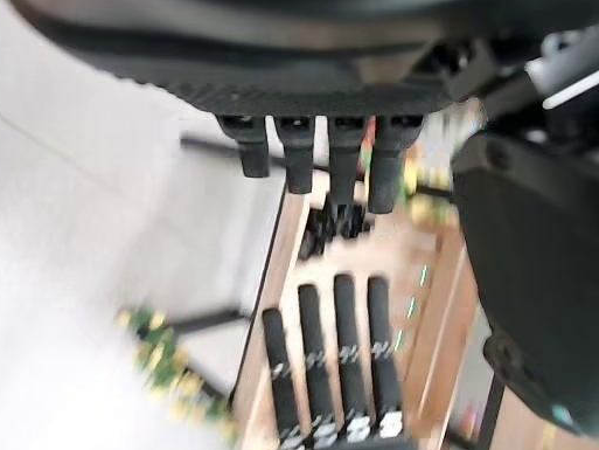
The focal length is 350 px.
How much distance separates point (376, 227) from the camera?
556 millimetres

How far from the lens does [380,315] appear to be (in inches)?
8.91

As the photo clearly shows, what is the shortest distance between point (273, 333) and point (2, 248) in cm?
57.8

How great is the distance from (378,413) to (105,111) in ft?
2.168

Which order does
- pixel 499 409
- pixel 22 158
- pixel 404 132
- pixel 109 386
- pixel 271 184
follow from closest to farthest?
pixel 404 132
pixel 499 409
pixel 22 158
pixel 109 386
pixel 271 184

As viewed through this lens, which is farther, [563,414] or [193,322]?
[193,322]

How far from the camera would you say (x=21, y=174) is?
1.876 ft

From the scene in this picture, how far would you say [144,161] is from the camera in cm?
72.2

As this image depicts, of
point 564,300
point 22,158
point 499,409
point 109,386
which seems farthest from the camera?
point 109,386

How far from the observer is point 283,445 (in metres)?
0.201

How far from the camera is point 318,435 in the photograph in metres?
0.202

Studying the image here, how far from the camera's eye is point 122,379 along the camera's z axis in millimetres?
808

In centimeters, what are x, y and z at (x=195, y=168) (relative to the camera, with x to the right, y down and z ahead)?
(-23.6, -12.8, 82.1)

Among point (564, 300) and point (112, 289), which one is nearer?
point (564, 300)

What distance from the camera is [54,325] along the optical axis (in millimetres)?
664

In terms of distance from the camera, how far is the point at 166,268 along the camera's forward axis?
829mm

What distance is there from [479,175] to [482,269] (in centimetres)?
2.4

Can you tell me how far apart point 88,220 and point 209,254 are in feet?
1.017

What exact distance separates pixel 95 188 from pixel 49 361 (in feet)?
1.080

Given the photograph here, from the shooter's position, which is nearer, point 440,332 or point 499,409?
point 499,409

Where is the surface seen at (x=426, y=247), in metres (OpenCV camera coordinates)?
(0.228, 0.039, 0.622)

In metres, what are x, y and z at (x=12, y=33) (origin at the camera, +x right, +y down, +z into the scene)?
(-0.403, -0.269, 0.516)

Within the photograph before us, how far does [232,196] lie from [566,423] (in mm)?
896
